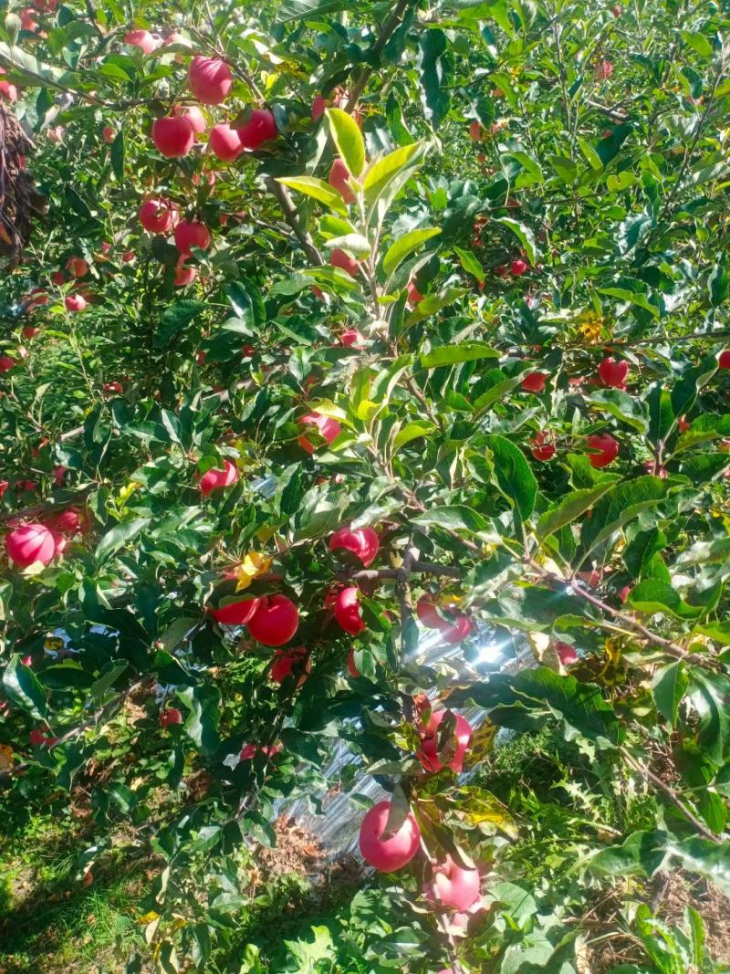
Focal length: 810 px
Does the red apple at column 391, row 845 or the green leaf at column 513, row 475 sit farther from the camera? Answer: The red apple.
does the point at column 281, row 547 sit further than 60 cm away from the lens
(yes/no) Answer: Yes.
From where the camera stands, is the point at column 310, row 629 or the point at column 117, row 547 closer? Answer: The point at column 117, row 547.
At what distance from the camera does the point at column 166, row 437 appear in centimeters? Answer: 126.9 cm.
